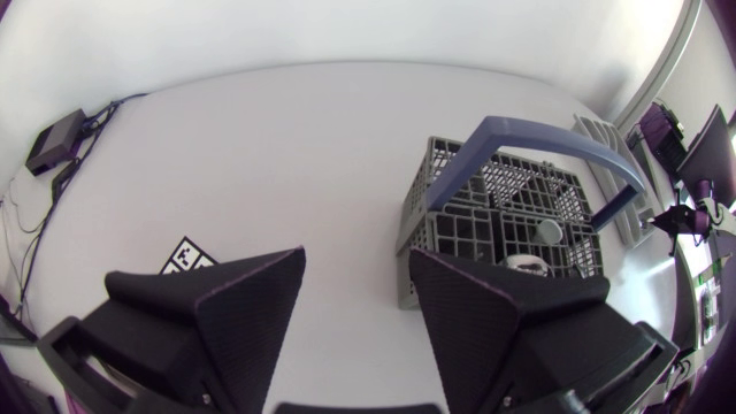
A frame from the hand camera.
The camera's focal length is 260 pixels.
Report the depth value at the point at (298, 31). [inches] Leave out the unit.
17.3
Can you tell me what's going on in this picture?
A dark two-fingered gripper is held open above a white table with a grey plastic basket that has a blue-grey handle and a couple of pale items in it.
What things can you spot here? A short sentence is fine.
I can see two gripper fingers, a grey basket with a blue-grey handle, a black-and-white printed tag, a small dark box, some cables and a white table.
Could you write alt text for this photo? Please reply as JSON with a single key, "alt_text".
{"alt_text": "Wide-angle view past two dark gripper fingers to a grey gridded basket with a blue-grey handle on a white table."}
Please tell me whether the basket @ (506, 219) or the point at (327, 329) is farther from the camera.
point at (327, 329)
